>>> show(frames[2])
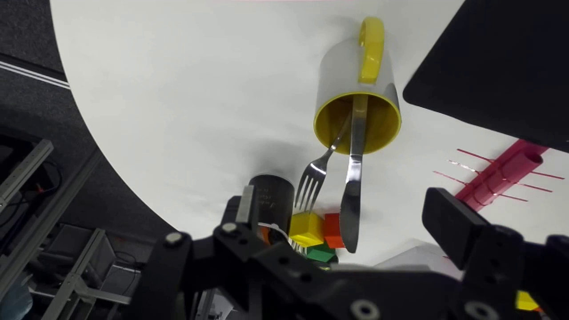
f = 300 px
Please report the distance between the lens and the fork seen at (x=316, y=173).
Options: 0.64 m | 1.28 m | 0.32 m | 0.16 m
0.32 m
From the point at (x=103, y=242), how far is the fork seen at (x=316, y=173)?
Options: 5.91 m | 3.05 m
3.05 m
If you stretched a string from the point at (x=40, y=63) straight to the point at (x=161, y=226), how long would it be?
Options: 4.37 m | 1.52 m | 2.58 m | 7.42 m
1.52 m
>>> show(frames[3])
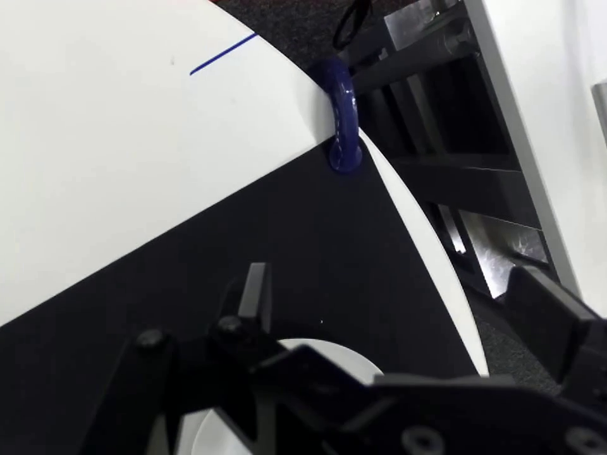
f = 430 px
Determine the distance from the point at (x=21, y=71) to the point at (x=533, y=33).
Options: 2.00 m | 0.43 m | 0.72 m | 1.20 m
0.43 m
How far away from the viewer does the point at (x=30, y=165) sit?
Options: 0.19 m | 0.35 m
0.35 m
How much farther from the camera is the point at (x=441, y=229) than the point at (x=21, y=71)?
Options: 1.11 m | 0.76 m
0.76 m
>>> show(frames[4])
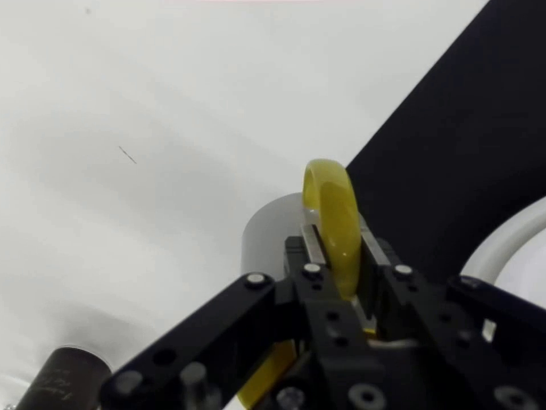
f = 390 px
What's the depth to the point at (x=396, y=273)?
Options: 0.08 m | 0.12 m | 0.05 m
0.12 m
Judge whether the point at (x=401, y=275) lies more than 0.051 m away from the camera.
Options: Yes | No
Yes
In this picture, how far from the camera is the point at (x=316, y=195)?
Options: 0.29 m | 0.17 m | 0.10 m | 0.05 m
0.17 m
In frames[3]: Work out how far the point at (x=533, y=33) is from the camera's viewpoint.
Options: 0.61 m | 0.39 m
0.39 m
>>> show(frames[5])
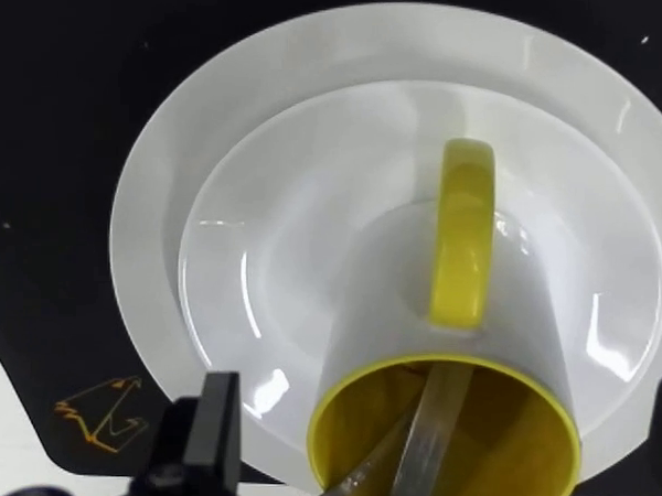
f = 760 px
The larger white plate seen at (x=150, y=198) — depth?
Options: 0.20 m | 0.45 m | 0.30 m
0.30 m
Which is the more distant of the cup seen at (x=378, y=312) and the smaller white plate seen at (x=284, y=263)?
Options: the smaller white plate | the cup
the smaller white plate
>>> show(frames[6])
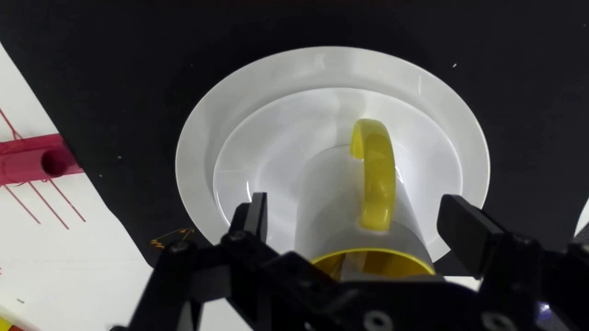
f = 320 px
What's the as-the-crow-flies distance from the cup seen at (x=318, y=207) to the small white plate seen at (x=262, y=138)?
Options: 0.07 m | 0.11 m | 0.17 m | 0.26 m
0.07 m
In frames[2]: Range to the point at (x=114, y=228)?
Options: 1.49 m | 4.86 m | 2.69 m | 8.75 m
2.69 m
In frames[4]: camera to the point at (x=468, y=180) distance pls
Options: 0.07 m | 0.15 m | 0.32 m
0.32 m
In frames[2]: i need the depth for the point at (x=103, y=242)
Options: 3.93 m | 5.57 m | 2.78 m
2.78 m
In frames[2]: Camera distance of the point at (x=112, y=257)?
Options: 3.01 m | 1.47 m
3.01 m
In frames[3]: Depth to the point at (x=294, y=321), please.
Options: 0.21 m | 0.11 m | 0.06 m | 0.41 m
0.41 m
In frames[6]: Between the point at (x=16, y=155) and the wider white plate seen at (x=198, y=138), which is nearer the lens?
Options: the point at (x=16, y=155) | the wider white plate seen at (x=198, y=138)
the wider white plate seen at (x=198, y=138)
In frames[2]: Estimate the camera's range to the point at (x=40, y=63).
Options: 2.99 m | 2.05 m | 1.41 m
1.41 m
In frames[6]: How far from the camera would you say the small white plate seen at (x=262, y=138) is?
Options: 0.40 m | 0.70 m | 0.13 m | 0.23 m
0.23 m
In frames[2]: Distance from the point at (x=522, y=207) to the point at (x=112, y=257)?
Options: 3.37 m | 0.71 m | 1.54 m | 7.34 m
3.37 m
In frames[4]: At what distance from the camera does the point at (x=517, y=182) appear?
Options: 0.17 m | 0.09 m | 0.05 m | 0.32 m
0.32 m
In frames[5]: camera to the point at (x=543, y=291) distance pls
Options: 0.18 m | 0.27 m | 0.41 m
0.27 m
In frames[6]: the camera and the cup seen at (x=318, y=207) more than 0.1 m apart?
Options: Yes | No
Yes
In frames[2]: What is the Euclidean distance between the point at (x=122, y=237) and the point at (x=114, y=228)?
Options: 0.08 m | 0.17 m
0.17 m
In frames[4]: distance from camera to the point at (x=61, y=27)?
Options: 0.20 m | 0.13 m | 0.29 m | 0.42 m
0.29 m
